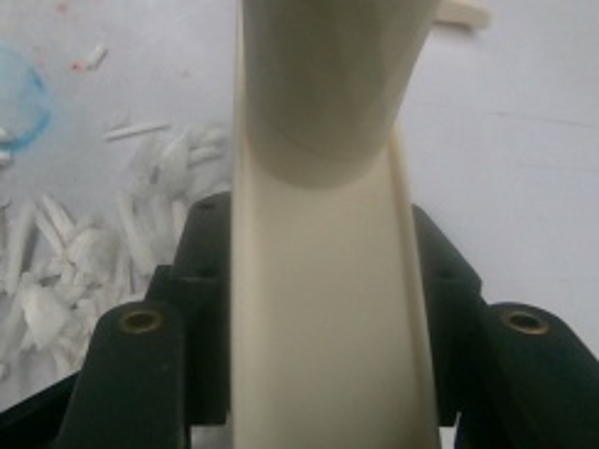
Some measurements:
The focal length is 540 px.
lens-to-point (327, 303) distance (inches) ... 3
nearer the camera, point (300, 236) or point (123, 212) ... point (300, 236)
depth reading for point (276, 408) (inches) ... 3
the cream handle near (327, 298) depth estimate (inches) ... 3
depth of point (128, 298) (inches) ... 6
